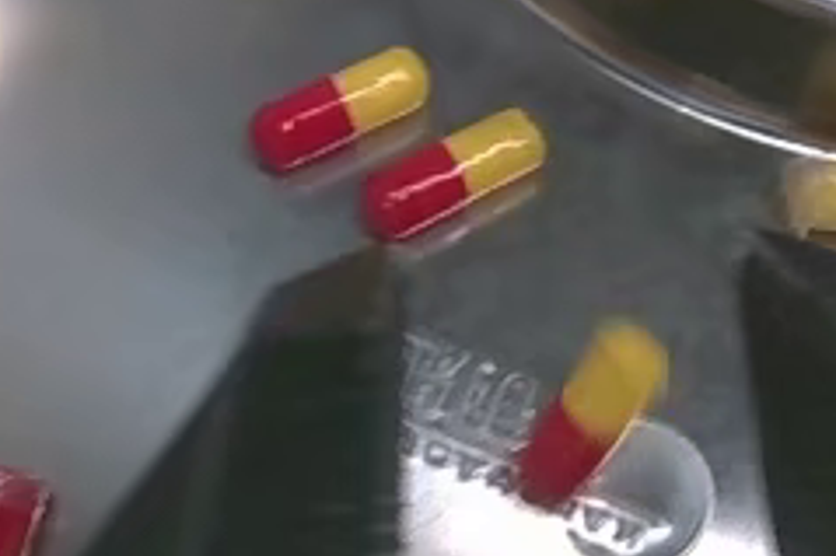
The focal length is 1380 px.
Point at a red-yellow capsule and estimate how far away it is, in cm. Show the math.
Position in the image: (617, 382)
Endpoints: (538, 502), (649, 332)
Size in the image = √((649 - 538)² + (502 - 332)²) = 203 px
Physical size ≈ 2.1 cm
Distance from the camera = focal length × physical size / size in the image = 1380 × 2.1 / 203 = 14.3 cm
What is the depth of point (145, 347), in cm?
14.4
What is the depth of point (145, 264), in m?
0.147
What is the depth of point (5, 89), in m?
0.153
